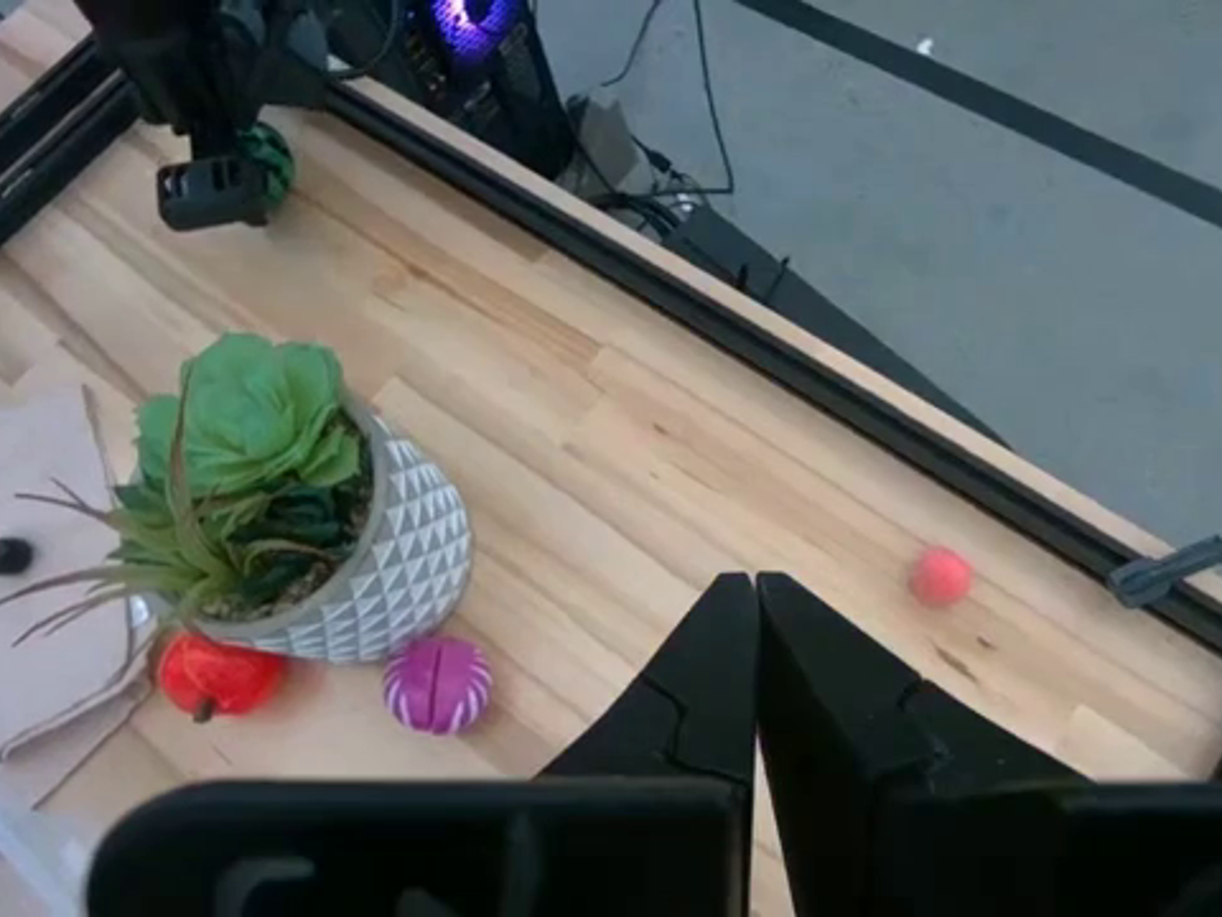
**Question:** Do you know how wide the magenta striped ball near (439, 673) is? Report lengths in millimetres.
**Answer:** Approximately 53mm

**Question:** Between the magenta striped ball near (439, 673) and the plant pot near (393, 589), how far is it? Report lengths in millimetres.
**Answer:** Approximately 56mm

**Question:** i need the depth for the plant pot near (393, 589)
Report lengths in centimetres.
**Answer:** Approximately 40.5cm

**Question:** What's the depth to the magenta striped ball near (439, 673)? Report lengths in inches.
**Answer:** Approximately 17.0in

